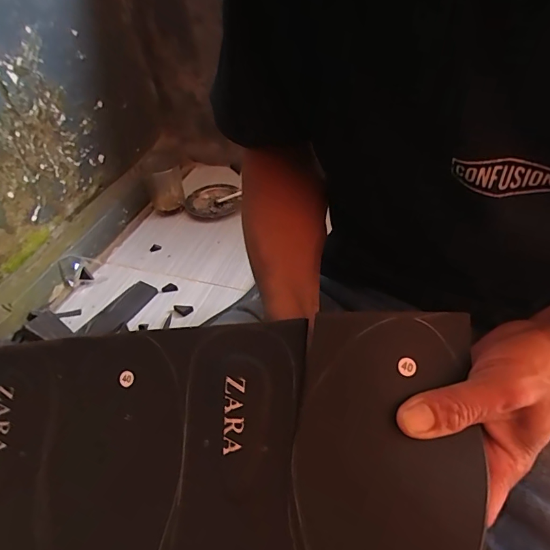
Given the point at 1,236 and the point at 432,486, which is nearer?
the point at 432,486

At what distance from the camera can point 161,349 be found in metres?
0.265

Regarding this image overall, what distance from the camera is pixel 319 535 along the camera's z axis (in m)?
0.211

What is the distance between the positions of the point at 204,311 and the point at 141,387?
0.335m

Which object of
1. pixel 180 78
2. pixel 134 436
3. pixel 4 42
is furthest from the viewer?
pixel 180 78

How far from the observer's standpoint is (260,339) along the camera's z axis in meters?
0.251

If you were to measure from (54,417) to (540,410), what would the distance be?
0.978ft

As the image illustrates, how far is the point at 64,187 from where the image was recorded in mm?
683

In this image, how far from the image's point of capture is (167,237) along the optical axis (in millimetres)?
738

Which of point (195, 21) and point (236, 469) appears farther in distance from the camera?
point (195, 21)

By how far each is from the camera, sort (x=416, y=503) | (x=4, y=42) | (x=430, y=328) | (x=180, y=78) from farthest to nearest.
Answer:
(x=180, y=78) → (x=4, y=42) → (x=430, y=328) → (x=416, y=503)

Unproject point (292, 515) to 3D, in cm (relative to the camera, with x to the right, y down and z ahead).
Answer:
(1.0, 13.3, 22.2)

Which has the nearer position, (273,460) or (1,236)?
(273,460)

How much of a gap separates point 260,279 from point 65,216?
51.4 cm

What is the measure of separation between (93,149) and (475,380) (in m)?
0.732

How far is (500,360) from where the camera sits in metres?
0.213

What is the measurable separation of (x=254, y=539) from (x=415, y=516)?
0.295 feet

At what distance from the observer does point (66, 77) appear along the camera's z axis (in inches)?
25.56

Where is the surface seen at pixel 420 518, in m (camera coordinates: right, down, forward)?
(0.074, 0.123, 0.202)

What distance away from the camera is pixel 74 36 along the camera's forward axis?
0.654m

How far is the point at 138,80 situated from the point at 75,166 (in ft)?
0.793

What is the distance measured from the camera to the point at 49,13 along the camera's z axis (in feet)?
1.969

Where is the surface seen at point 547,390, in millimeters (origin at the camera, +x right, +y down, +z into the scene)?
(140, 60, 206)
